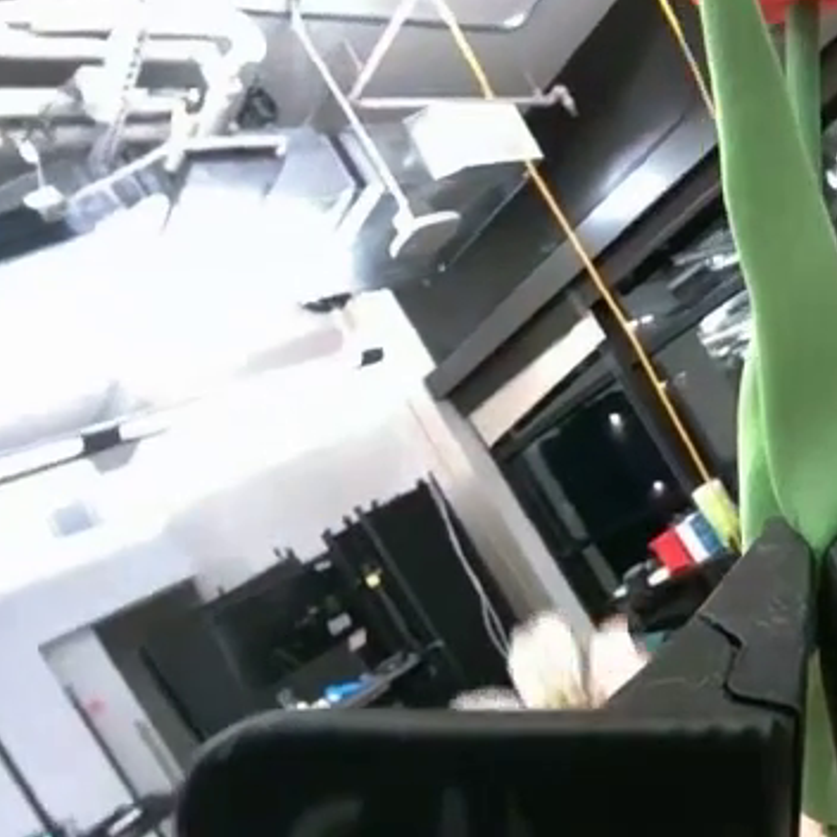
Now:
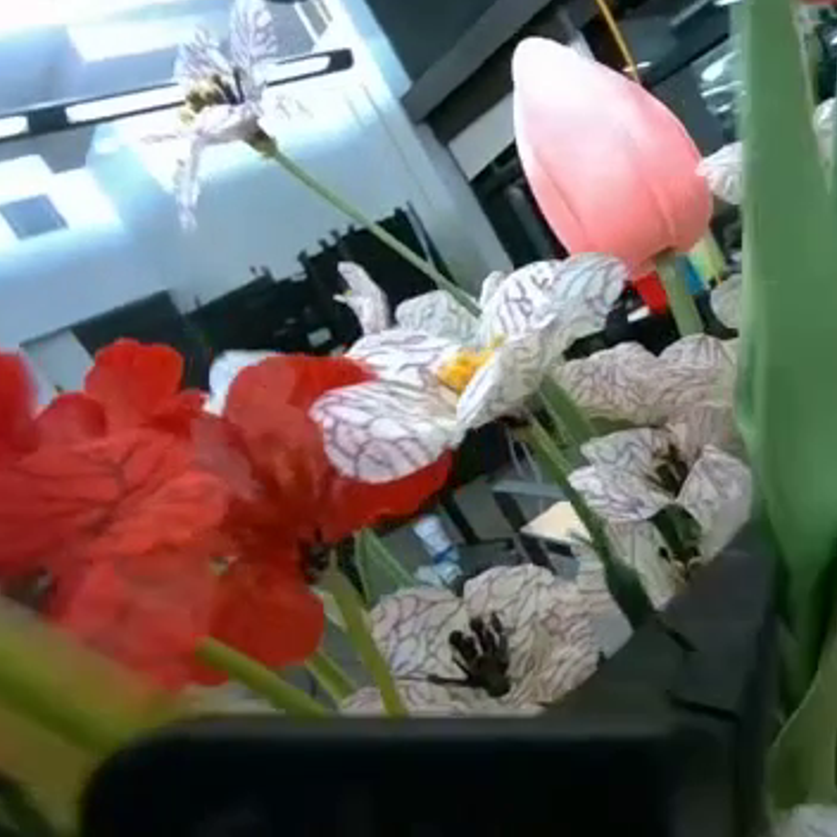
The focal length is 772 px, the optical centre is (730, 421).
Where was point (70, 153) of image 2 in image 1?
[116, 457]
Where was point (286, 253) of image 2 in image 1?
[310, 533]
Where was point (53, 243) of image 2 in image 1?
[86, 543]
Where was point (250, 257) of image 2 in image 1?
[274, 539]
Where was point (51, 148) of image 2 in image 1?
[101, 456]
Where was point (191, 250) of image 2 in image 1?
[217, 537]
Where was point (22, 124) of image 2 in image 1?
[79, 446]
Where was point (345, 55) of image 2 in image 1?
[377, 352]
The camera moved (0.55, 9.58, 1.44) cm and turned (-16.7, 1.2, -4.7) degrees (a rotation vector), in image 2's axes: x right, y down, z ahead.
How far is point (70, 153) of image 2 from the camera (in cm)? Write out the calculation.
Match in image 1: (116, 457)
Lens distortion: too large to triangulate
Estimated depth ≈ 327.9 cm
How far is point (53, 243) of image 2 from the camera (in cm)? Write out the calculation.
Match in image 1: (86, 543)
Lens distortion: too large to triangulate
Estimated depth ≈ 326.7 cm
